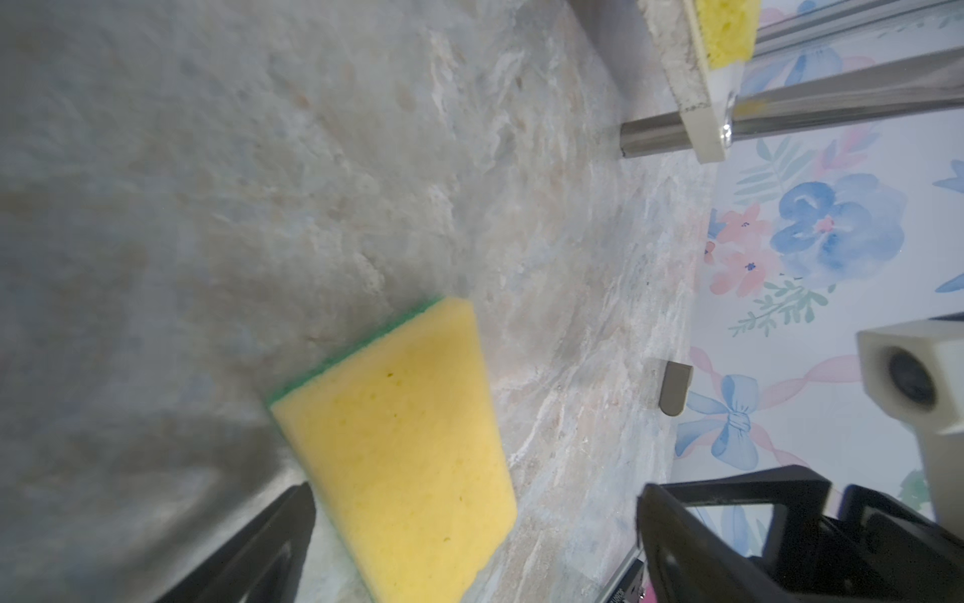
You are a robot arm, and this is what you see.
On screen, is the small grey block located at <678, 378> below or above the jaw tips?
above
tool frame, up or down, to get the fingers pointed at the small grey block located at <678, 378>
down
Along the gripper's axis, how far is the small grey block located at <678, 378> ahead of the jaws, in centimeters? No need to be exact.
29 cm
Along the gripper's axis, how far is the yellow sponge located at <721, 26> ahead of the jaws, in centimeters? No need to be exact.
11 cm
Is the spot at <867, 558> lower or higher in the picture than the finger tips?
lower
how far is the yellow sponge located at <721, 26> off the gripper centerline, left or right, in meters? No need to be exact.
0.10 m to the right
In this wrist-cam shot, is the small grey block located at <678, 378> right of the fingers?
yes
